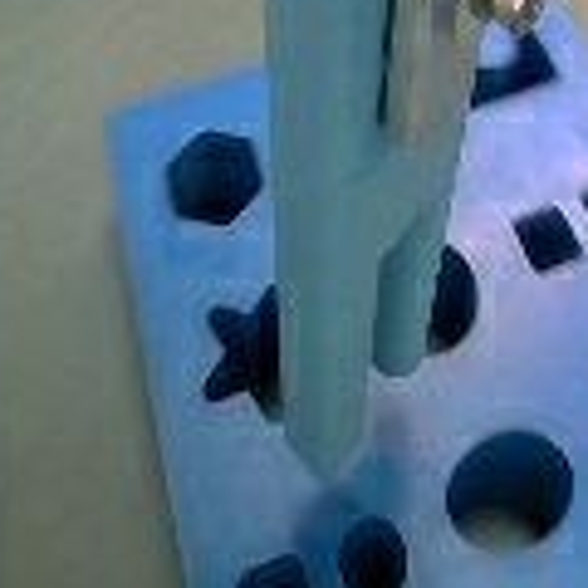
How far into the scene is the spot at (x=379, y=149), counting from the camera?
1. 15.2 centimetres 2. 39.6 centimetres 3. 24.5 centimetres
1.
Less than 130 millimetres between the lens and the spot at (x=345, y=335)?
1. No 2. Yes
1.
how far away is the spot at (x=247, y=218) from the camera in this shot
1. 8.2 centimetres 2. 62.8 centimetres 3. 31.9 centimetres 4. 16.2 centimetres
3.
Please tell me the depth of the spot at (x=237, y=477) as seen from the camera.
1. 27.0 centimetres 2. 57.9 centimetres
1.
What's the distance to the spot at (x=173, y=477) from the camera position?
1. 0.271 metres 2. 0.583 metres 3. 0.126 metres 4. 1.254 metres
1.
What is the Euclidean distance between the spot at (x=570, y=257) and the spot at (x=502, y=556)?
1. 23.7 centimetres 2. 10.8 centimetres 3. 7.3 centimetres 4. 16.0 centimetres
2.
